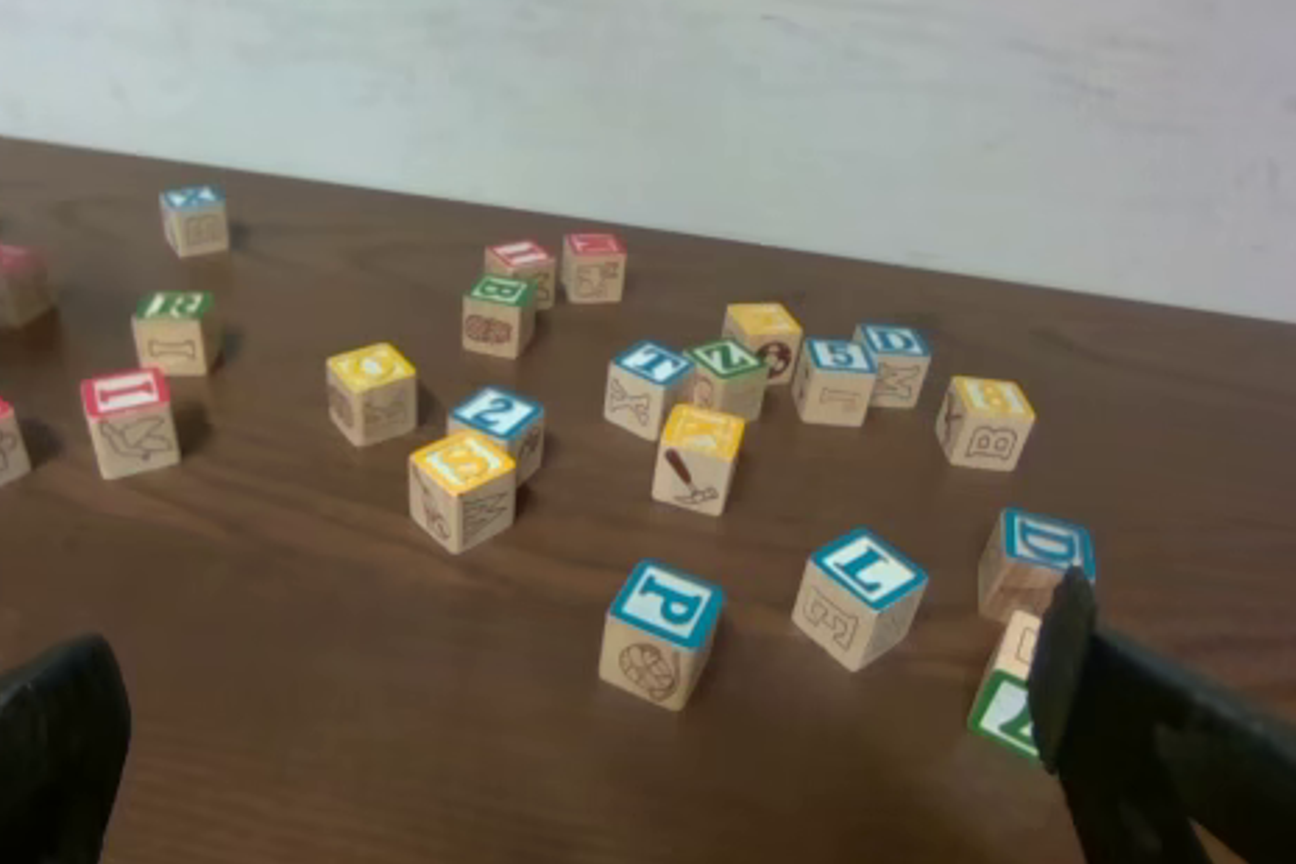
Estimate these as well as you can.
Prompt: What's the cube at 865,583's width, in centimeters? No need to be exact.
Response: About 4 cm.

